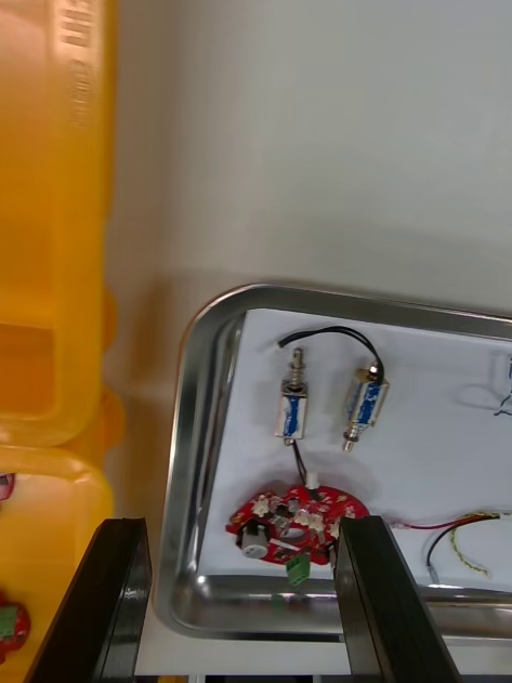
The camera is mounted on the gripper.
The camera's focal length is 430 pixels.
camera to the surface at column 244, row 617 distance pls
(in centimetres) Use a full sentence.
The surface at column 244, row 617 is at a depth of 30.0 cm.
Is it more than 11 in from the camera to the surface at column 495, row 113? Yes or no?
no
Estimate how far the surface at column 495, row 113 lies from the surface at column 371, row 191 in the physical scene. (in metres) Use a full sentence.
The direct distance between the surface at column 371, row 191 and the surface at column 495, row 113 works out to 0.064 m.
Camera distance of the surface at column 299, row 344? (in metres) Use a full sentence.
The surface at column 299, row 344 lies at roughly 0.233 m from the camera.
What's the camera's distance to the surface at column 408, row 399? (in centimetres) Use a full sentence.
The surface at column 408, row 399 is at a depth of 25.6 cm.
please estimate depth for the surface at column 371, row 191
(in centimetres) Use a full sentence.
The camera sees the surface at column 371, row 191 at a depth of 20.3 cm.
